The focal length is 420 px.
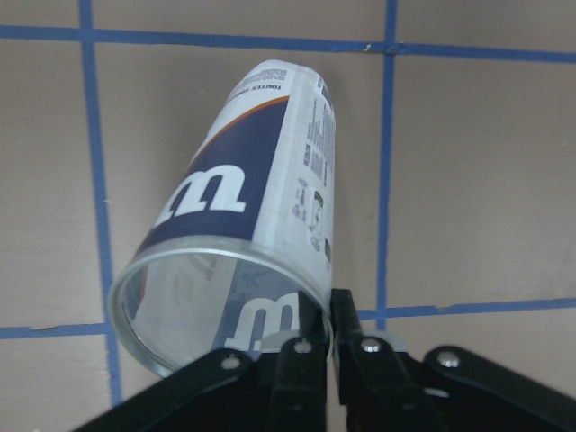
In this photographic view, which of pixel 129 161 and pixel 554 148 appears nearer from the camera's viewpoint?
pixel 129 161

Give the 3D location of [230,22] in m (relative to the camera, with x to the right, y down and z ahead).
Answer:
(-0.052, -0.153, 0.336)

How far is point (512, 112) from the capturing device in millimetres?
382

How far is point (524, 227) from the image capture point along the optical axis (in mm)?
400

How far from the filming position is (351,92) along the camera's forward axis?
35.8 cm

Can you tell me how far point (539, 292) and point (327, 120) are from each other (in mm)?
315

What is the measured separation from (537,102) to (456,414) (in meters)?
0.369

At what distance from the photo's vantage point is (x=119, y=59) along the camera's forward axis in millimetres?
328

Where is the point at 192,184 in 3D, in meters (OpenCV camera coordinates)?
(-0.040, -0.012, 0.163)

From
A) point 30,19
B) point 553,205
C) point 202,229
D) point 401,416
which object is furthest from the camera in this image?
point 553,205

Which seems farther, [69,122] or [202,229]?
[69,122]

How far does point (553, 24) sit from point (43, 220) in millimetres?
470

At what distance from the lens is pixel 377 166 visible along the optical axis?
14.60 inches

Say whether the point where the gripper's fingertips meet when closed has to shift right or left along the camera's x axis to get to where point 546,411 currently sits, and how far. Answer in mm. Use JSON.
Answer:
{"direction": "right", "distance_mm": 41}

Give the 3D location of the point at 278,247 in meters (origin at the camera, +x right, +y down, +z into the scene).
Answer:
(-0.005, 0.010, 0.134)

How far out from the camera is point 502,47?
372 millimetres

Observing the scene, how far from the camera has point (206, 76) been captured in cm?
33.9

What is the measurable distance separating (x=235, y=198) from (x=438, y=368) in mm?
82

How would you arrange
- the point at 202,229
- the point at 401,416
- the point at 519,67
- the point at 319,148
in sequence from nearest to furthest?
1. the point at 401,416
2. the point at 202,229
3. the point at 319,148
4. the point at 519,67

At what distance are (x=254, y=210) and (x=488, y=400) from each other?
0.086m

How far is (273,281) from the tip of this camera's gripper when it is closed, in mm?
62

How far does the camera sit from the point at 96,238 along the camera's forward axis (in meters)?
0.346

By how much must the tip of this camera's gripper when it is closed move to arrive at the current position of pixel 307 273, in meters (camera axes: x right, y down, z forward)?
(-0.008, -0.020, -0.022)

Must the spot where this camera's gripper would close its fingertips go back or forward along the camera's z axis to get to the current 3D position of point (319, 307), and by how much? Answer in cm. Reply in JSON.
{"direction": "back", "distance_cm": 2.1}

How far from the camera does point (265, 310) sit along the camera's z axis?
0.214 m

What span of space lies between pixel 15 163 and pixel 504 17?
42.6 centimetres
